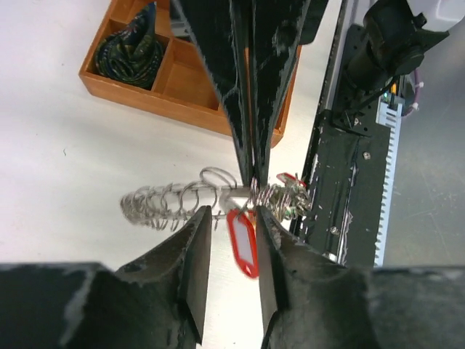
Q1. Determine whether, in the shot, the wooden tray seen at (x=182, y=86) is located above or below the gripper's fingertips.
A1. above

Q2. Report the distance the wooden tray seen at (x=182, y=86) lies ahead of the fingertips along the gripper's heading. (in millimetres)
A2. 269 millimeters

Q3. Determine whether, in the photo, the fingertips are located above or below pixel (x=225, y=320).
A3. above

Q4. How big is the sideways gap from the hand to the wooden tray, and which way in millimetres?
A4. left 73 millimeters

